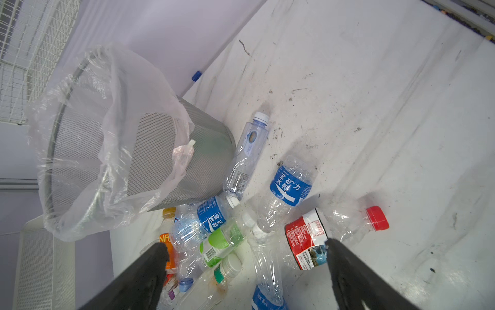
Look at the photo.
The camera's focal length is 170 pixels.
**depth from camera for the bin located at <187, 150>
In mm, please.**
277 mm

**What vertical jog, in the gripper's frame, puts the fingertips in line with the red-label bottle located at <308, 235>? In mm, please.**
down 165 mm

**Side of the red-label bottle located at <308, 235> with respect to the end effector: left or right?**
right

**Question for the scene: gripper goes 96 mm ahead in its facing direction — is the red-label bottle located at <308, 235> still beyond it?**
yep

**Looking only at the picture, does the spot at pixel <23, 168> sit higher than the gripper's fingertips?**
yep

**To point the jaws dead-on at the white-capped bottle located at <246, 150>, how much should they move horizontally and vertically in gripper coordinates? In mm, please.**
right 8 mm, down 84 mm

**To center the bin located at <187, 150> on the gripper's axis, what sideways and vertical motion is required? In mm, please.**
left 88 mm, down 38 mm

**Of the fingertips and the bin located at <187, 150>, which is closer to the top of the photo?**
the bin located at <187, 150>

